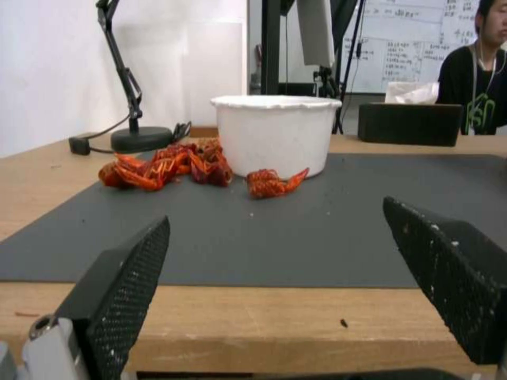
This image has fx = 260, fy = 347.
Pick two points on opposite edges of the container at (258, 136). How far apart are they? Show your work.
True span ≈ 17.8 cm
Opposite edges: (219, 135), (329, 139)
Span in pixels = √((329 − 219)² + (139 − 135)²) = 110 px
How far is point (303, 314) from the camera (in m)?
0.177
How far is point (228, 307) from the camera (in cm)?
18.3
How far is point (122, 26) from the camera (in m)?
0.709
